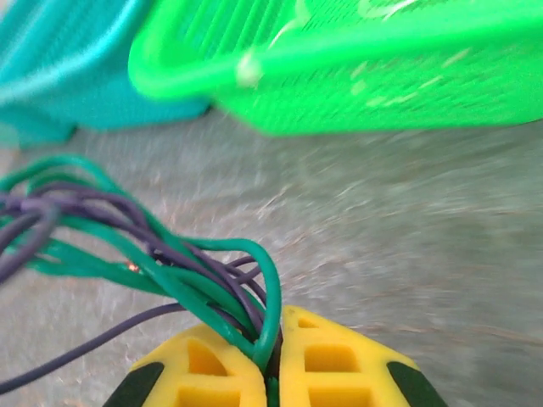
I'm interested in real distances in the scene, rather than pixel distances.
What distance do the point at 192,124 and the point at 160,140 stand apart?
0.041 metres

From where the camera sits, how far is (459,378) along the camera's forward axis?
0.134m

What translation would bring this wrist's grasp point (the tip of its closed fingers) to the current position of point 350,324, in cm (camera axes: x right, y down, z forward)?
(3.7, 2.6, 7.1)

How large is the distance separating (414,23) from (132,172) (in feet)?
0.976

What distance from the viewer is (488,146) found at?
0.167 meters

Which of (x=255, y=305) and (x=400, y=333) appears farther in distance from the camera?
(x=400, y=333)

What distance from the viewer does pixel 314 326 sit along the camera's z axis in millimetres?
79

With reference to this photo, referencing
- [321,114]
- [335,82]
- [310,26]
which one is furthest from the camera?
[310,26]

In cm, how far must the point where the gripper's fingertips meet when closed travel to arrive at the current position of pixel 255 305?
1.8

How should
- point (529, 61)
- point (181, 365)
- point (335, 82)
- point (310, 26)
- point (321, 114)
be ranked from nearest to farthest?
point (181, 365) → point (529, 61) → point (335, 82) → point (321, 114) → point (310, 26)

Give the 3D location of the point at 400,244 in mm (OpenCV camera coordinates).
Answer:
(64, 22, 169)

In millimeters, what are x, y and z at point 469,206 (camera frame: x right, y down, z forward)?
(95, 3, 160)

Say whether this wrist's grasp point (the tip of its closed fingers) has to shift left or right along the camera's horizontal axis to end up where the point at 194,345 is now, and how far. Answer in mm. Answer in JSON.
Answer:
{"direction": "left", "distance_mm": 17}

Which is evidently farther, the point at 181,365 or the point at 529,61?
the point at 529,61

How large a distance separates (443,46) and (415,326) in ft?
0.384

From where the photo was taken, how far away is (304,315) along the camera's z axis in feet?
0.278

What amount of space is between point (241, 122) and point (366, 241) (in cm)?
15.2

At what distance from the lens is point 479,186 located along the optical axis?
0.161m

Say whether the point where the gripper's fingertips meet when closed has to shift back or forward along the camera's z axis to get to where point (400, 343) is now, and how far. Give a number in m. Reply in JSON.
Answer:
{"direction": "forward", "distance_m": 0.057}

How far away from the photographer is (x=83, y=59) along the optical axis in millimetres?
206

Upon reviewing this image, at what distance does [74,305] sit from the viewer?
28.5cm

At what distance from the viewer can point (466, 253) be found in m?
0.152

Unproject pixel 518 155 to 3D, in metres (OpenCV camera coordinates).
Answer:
(0.118, -0.022, 0.159)

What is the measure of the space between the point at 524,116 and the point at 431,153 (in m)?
0.044

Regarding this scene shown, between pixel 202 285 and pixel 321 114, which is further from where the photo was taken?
pixel 321 114

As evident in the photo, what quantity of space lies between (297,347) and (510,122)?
0.511 ft

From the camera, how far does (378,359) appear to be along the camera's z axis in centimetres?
6.4
